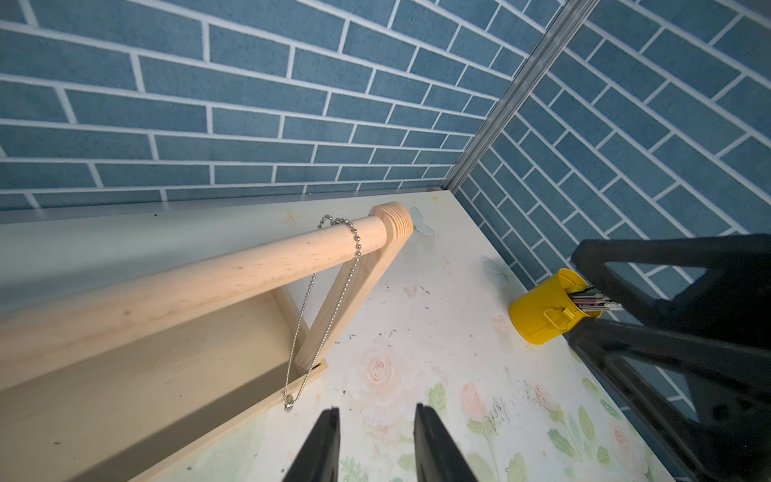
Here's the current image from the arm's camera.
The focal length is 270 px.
Q: how far sideways is the pale wooden jewelry display stand at (175, 323) from the tool tip
Measure in inches.
A: Should be 2.7 inches to the left.
